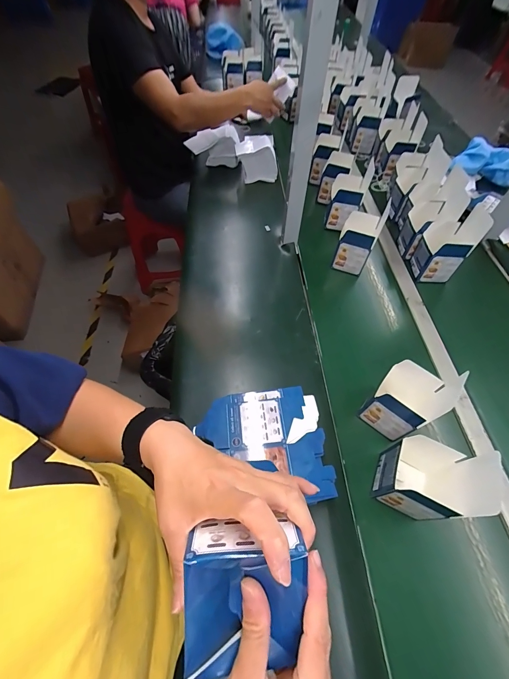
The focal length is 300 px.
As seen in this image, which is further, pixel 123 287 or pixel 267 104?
pixel 123 287

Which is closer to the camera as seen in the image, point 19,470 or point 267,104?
point 19,470

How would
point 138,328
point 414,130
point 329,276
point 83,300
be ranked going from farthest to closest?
point 83,300, point 138,328, point 414,130, point 329,276

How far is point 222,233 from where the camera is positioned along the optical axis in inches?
33.14

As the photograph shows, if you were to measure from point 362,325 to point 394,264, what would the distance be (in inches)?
8.22

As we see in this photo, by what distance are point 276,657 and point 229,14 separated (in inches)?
103.26

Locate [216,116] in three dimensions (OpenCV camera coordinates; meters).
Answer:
(-0.111, -0.652, 0.873)

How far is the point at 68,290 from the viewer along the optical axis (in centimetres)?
157.0

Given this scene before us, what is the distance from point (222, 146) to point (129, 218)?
2.424 ft

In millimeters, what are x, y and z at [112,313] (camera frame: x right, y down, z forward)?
(-728, -132, 1536)

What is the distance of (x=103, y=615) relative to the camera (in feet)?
0.61

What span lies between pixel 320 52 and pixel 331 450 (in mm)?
672

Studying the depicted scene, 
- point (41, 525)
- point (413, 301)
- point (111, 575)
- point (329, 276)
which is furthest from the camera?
point (329, 276)

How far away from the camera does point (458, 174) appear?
71.6cm

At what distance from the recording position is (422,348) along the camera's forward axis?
2.143 ft

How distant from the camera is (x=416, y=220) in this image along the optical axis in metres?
0.76

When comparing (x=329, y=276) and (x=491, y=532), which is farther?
(x=329, y=276)

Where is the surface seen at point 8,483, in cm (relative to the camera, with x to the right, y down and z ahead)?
(-14.2, 8.3, 17.3)

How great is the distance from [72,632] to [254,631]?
109mm

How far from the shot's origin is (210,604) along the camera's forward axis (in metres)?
0.21

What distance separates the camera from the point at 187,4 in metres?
1.25

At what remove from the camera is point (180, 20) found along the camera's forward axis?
129.8 centimetres

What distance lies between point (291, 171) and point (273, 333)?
357 millimetres
